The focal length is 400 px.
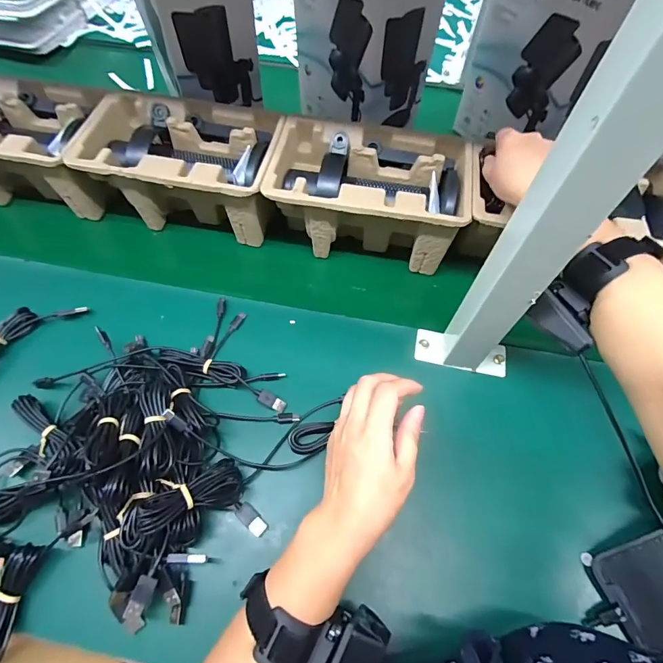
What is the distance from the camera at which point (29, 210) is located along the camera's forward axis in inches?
21.91

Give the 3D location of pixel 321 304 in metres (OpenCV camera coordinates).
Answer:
(-0.013, -0.034, 0.498)

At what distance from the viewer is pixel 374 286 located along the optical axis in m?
0.50

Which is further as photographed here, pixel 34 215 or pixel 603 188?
pixel 34 215

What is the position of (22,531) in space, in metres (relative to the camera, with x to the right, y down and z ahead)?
(-0.277, 0.180, 0.356)

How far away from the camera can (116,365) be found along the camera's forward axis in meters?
0.41

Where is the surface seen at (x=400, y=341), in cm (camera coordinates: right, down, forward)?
(7.9, 1.2, 45.5)

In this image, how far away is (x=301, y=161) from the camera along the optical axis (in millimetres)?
513

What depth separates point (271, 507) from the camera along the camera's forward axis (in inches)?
14.74

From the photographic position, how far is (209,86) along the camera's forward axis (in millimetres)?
537

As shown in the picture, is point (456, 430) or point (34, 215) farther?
point (34, 215)

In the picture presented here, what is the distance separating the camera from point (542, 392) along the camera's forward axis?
1.393ft

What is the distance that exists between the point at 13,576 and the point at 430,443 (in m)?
0.40

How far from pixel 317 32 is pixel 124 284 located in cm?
41.6

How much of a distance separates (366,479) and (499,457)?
209 millimetres

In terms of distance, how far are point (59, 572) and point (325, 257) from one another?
0.42 m

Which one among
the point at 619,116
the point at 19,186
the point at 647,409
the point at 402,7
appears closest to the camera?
the point at 619,116

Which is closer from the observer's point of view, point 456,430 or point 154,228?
point 456,430

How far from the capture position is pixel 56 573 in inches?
13.43

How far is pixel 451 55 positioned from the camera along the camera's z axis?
736 mm

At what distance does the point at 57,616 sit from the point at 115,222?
453 millimetres

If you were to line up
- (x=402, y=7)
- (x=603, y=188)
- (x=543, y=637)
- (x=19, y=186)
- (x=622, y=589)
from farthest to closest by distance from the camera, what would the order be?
(x=19, y=186) → (x=402, y=7) → (x=622, y=589) → (x=543, y=637) → (x=603, y=188)

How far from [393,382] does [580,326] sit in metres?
0.17
